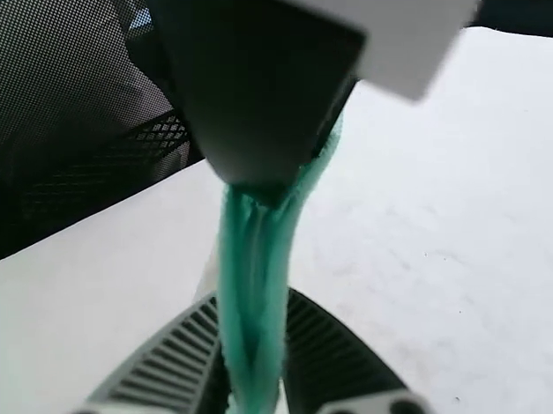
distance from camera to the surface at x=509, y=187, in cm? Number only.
36.4

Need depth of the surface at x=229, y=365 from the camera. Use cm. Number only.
10.2

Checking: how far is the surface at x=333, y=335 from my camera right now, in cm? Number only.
10.2

